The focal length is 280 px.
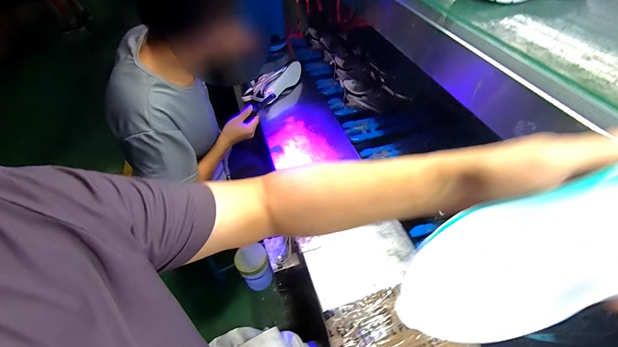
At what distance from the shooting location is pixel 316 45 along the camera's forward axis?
47.51 inches

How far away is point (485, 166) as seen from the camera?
0.754 ft

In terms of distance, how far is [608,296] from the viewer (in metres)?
0.190

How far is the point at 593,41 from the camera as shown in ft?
1.315

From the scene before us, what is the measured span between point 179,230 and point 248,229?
0.286ft

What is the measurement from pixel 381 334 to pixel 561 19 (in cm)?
62.0

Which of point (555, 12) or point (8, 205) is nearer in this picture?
point (8, 205)

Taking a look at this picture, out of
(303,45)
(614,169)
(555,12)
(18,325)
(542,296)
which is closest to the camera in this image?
(18,325)

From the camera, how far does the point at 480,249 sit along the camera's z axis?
0.776 ft

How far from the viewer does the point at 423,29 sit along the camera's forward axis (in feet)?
1.583

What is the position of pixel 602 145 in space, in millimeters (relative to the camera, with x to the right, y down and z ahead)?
(204, -20, 192)

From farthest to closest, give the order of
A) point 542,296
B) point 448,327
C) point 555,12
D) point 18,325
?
point 555,12
point 448,327
point 542,296
point 18,325

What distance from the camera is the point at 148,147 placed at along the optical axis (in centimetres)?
58.4

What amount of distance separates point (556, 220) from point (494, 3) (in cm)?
46.8

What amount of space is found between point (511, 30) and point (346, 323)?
55.8 cm

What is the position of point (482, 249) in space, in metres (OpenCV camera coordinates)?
(0.148, 0.065, 0.236)

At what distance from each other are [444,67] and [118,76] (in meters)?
0.706

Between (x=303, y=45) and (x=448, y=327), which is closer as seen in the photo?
(x=448, y=327)

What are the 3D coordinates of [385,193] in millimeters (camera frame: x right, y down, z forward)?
(80, 21, 287)

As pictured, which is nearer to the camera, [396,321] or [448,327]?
[448,327]

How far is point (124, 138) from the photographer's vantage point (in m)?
0.566

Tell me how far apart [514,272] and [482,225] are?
0.043 m

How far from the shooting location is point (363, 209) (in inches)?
11.94
